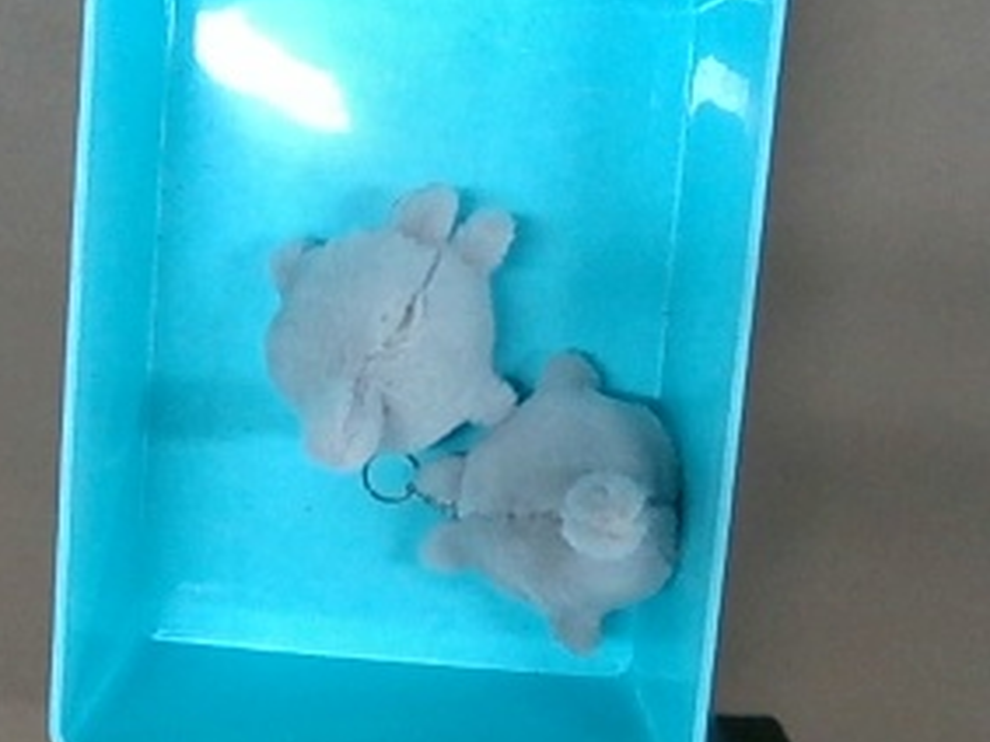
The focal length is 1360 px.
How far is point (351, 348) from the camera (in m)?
0.525
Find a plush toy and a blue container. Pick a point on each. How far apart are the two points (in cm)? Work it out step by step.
Plush toy: pixel (376, 344), depth ≈ 52.5 cm
Blue container: pixel (299, 57), depth ≈ 57.0 cm
Gap in the image plane ≈ 12.3 cm
Depth gap = 57.0 - 52.5 = 4.5 cm
Total distance = √(gap in the image plane² + depth gap²) = √(12.3² + 4.5²) = 13.1 cm
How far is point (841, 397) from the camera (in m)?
0.583
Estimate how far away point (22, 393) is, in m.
0.589
